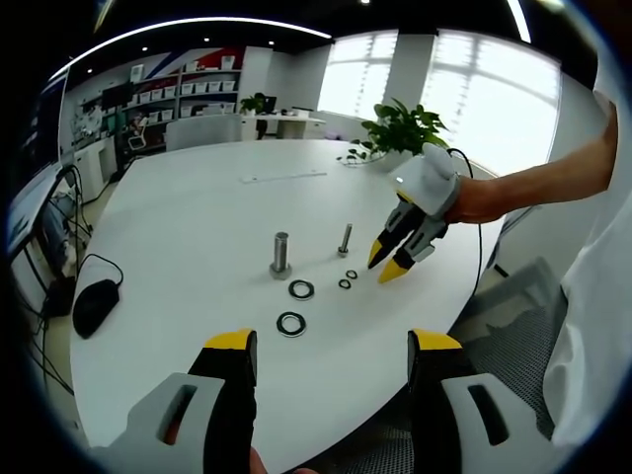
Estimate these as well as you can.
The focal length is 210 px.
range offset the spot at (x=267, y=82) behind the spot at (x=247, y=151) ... 3.31 metres
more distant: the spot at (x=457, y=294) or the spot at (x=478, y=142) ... The spot at (x=478, y=142)
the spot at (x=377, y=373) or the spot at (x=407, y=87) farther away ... The spot at (x=407, y=87)
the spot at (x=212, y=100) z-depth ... 3.33 metres
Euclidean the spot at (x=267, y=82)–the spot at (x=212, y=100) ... 1.64 metres
